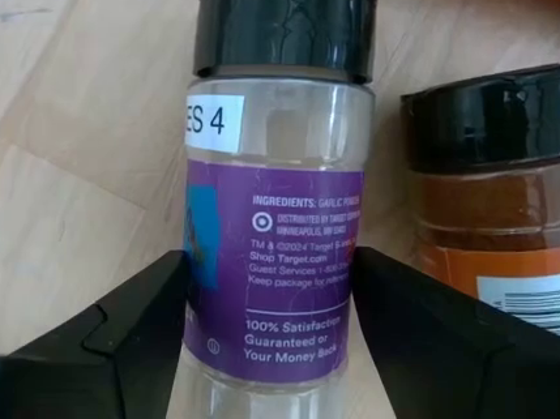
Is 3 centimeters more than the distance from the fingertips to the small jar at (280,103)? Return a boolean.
False
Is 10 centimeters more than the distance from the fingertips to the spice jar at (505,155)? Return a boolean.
True
